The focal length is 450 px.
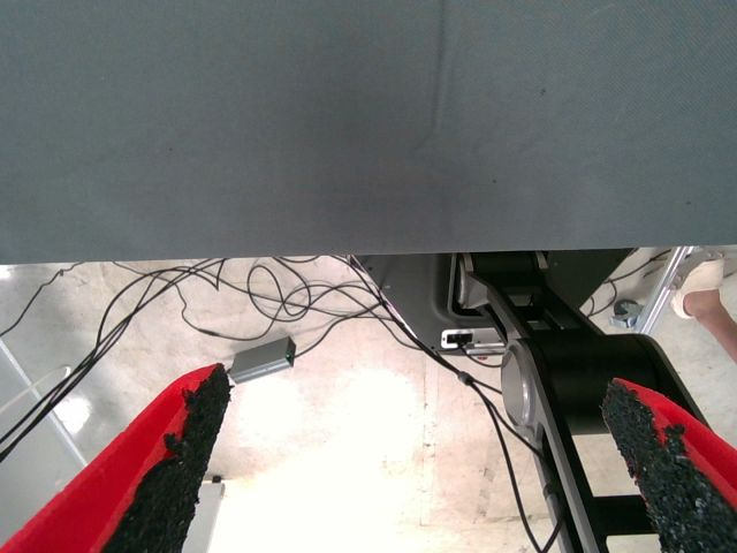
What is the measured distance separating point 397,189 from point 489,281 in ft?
2.02

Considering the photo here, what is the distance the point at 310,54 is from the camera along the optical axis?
0.19 metres

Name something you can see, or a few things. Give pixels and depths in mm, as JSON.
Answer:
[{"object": "small grey box", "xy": [263, 361], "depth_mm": 1349}]

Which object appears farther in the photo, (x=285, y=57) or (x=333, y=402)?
(x=333, y=402)

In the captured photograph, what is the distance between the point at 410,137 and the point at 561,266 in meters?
0.80

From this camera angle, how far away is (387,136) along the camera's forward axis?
0.21m

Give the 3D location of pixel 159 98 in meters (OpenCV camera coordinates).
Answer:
(-0.095, -0.080, 0.195)

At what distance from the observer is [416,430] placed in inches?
64.20

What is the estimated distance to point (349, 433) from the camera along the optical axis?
1637 millimetres

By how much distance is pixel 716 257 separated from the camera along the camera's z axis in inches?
44.55

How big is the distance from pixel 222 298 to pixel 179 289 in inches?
4.83

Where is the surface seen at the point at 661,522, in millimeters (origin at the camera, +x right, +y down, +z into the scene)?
(51, 43, 78)

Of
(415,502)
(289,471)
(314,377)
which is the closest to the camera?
(314,377)

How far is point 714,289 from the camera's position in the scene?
3.891 feet

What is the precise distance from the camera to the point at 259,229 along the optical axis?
0.771 feet

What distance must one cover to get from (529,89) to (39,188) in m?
0.24

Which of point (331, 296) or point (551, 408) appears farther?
point (331, 296)

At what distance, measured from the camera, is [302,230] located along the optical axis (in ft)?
0.78
